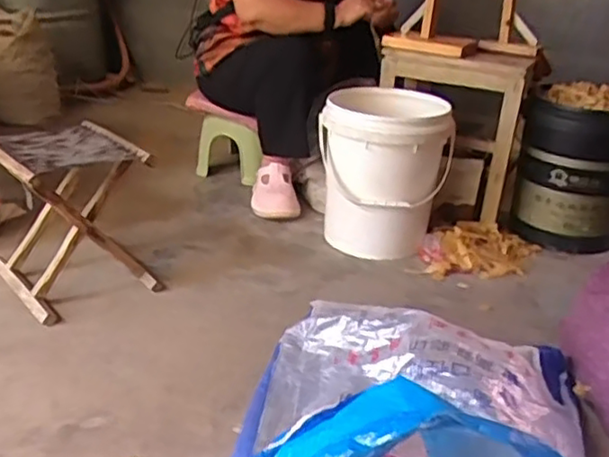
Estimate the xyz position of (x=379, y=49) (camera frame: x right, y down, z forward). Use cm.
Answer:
(18.5, -44.3, 164.5)

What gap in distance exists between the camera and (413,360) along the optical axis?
97.3cm

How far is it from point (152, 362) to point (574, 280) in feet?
3.131

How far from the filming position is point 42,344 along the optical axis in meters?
1.161

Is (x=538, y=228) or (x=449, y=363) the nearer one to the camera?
(x=449, y=363)

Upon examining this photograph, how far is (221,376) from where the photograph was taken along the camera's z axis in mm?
1143

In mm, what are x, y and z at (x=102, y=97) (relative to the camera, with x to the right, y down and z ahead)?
(-792, -514, 2561)

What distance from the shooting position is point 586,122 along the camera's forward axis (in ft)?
4.939

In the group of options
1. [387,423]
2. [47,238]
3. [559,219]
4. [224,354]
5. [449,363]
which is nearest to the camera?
[387,423]

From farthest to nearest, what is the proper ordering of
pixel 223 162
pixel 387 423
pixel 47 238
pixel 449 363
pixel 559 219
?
pixel 223 162 → pixel 559 219 → pixel 47 238 → pixel 449 363 → pixel 387 423

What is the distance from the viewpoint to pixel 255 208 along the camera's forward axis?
1.702 m

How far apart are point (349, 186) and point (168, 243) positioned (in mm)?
462

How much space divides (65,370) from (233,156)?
0.985 metres

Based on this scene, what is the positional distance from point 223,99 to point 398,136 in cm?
59.9

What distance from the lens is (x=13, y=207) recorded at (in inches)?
62.30

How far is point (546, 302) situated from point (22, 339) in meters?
1.065

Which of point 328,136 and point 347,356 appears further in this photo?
point 328,136

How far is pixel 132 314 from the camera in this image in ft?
4.160

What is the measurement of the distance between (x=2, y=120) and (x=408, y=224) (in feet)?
5.282

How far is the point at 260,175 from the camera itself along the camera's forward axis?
174.0 cm

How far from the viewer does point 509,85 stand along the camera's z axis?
152.6 centimetres

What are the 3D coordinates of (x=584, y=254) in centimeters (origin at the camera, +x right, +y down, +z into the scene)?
(68.4, 6.3, 164.6)

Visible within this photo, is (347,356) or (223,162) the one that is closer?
(347,356)
